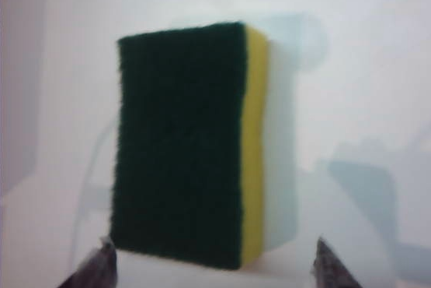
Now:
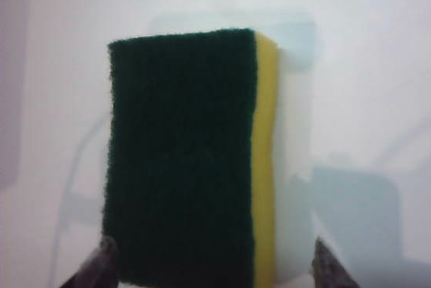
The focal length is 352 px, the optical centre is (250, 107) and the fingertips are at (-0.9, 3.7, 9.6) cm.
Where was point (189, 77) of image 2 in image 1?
[188, 67]
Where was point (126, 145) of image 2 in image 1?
[133, 131]
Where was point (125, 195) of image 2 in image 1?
[134, 176]
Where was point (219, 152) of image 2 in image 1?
[213, 134]
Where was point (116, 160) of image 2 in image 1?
[124, 144]
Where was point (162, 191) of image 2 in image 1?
[164, 171]
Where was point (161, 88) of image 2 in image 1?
[163, 78]
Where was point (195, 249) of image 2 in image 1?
[192, 220]
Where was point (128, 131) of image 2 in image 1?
[135, 117]
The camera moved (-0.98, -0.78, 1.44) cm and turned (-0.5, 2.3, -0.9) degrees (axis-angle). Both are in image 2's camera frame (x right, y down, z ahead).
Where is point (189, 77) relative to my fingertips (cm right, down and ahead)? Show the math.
Same point in image 1: (188, 67)
Lens distortion: small
Without the rotation = (188, 67) rotated by (0.5, -2.3, 0.9) degrees = (174, 62)
Disparity in x = 174 - 189 = -15 px
Pixels from centre = 174 - 250 = -76 px
Depth = (focal length · move right - pixels from centre · move ahead) / disparity = (352 · (-0.98) - (-76) · 1.44) / (-15) = (-344.96 - (-109.44)) / (-15) = -235.52 / (-15) = 15.7 cm
Right of the camera = (x - centre x) · depth / focal length = (189 - 250) · 15.7 / 352 = -2.7 cm
Down from the camera = (y - centre y) · depth / focal length = (77 - 107) · 15.7 / 352 = -1.3 cm
Offset = (right, down, depth) - fingertips = (-2.7, -1.3, 15.7) - (-0.9, 3.7, 9.6) = (-1.8, -5.0, 6.1) cm
Between the fingers? no
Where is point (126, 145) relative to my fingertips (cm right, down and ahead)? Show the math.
Same point in image 1: (133, 131)
Lens distortion: small
Without the rotation = (133, 131) rotated by (0.5, -2.3, 0.9) degrees = (117, 126)
Disparity in y = 126 - 145 = -19 px
Pixels from centre = 126 - 107 = 19 px
Depth = (focal length · move down - pixels from centre · move ahead) / disparity = (352 · (-0.78) - 19 · 1.44) / (-19) = (-274.56 - 27.36) / (-19) = -301.92 / (-19) = 15.9 cm
Right of the camera = (x - centre x) · depth / focal length = (126 - 250) · 15.9 / 352 = -5.6 cm
Down from the camera = (y - centre y) · depth / focal length = (145 - 107) · 15.9 / 352 = 1.7 cm
Offset = (right, down, depth) - fingertips = (-5.6, 1.7, 15.9) - (-0.9, 3.7, 9.6) = (-4.7, -2.0, 6.3) cm
Between the fingers? no
